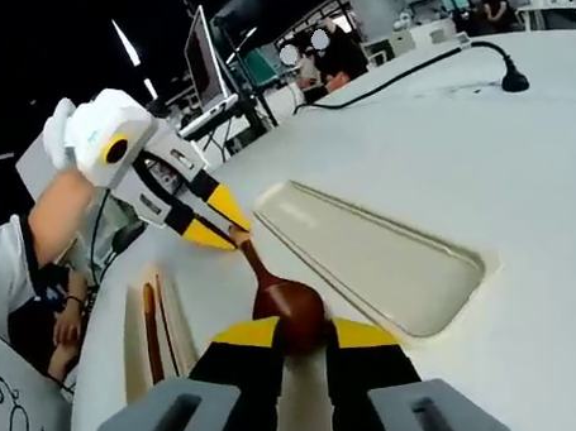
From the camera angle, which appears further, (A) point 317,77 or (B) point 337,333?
(A) point 317,77

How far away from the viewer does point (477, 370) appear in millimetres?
67

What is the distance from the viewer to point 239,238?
0.239 meters

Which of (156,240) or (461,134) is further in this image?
(156,240)

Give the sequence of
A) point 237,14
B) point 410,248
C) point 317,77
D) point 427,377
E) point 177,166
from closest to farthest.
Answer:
point 427,377 → point 410,248 → point 177,166 → point 237,14 → point 317,77

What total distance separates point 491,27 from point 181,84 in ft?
18.364

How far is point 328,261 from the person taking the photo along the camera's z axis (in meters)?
0.166

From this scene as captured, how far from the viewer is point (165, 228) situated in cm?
43.5

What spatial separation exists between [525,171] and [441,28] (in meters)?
3.760

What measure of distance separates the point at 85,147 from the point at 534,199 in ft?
0.967

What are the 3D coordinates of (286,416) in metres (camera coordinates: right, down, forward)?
(-0.002, 0.090, 0.094)

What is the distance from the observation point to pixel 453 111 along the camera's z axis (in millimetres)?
235

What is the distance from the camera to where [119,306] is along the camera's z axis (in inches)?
10.98

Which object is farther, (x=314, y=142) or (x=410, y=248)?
(x=314, y=142)

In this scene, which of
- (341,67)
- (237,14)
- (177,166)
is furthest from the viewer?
(341,67)

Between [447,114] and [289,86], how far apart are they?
172.6 centimetres

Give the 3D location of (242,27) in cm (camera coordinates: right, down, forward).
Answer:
(-34.4, -130.1, 150.3)

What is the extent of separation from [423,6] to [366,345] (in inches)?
223.55

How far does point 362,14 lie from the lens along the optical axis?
4270 mm

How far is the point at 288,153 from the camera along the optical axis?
0.402m

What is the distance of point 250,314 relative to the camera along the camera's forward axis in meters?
0.163

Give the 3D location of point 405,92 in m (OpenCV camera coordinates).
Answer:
(0.189, -0.198, 0.370)

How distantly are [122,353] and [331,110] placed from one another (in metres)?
0.526
